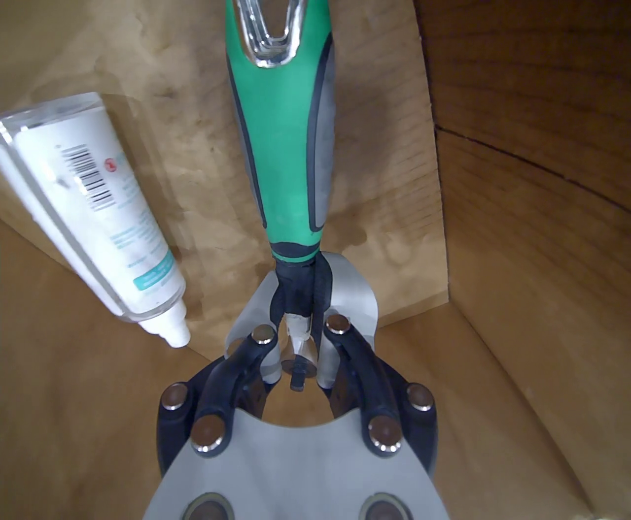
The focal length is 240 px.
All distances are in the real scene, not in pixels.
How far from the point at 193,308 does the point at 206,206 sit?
0.274ft

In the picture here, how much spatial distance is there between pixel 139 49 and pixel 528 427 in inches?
10.40

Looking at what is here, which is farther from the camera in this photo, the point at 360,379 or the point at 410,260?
the point at 410,260

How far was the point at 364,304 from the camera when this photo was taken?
0.322 feet

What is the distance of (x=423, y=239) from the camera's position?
15.8 cm

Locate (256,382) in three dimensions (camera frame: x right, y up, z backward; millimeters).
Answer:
(-17, -39, -80)

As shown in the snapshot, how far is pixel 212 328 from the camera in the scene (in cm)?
19.2

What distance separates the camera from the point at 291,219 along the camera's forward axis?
0.09 metres

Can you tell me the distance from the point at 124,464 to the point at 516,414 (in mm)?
226

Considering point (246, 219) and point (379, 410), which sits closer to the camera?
point (379, 410)

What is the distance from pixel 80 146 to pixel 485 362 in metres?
0.24

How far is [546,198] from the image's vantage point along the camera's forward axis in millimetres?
73

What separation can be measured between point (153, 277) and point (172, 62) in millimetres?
93

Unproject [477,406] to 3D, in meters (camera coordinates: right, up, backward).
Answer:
(0.108, -0.090, -0.148)

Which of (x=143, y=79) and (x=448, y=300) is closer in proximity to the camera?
(x=143, y=79)

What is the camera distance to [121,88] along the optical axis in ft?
0.30

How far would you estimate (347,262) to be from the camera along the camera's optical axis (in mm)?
113

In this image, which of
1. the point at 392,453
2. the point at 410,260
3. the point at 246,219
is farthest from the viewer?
the point at 410,260

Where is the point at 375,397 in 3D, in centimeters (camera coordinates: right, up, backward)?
(1.8, -3.6, -6.5)

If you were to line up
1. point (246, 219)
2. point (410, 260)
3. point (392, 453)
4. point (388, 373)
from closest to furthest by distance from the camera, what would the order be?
point (392, 453) → point (388, 373) → point (246, 219) → point (410, 260)

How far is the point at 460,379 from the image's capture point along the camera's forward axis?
161 mm

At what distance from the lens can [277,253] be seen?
0.351 feet

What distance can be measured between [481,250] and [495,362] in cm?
8.7
